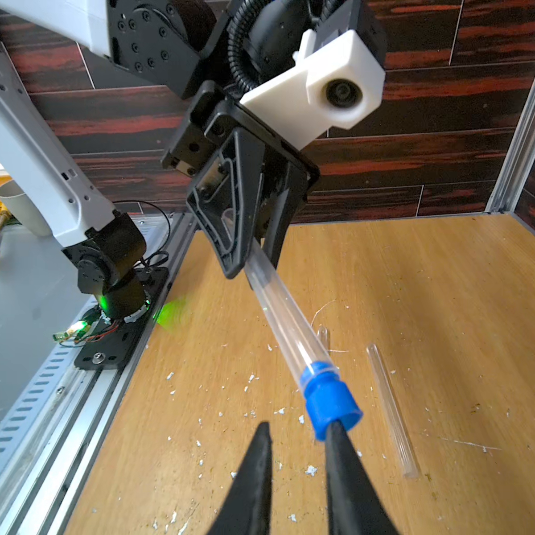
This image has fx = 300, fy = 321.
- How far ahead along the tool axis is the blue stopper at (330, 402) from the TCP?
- 0.5cm
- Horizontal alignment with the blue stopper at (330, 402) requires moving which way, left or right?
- Right
